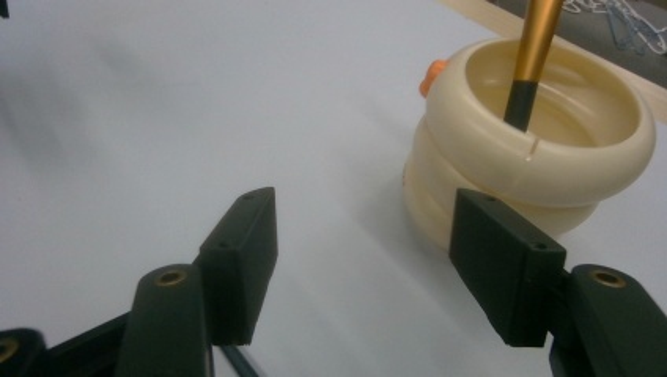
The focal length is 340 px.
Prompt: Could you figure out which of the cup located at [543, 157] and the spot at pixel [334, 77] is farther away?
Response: spot at pixel [334, 77]

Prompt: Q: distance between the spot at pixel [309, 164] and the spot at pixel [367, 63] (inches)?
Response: 5.4

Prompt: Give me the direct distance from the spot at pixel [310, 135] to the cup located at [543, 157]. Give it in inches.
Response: 6.7

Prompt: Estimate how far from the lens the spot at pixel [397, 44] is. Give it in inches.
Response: 13.8

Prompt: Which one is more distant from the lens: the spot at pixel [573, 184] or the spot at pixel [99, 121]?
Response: spot at pixel [99, 121]

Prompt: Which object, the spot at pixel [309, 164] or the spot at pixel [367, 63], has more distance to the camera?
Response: spot at pixel [367, 63]

